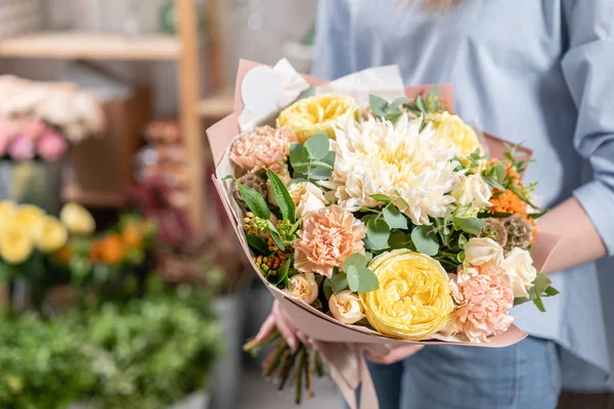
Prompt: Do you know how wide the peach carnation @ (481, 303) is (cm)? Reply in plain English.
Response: The real-world width of the peach carnation @ (481, 303) is close to 6.8 centimeters.

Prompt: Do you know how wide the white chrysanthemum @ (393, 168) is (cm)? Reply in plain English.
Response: The real-world width of the white chrysanthemum @ (393, 168) is close to 11.5 centimeters.

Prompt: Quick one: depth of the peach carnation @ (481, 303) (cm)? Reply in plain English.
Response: Measured from the camera, the peach carnation @ (481, 303) is 86.5 centimeters away.

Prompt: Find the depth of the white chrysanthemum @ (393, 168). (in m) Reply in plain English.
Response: The camera sees the white chrysanthemum @ (393, 168) at a depth of 0.879 meters.

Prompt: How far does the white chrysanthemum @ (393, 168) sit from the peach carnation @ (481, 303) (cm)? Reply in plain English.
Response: Measured in 3D, the distance from the peach carnation @ (481, 303) to the white chrysanthemum @ (393, 168) is 14.9 centimeters.

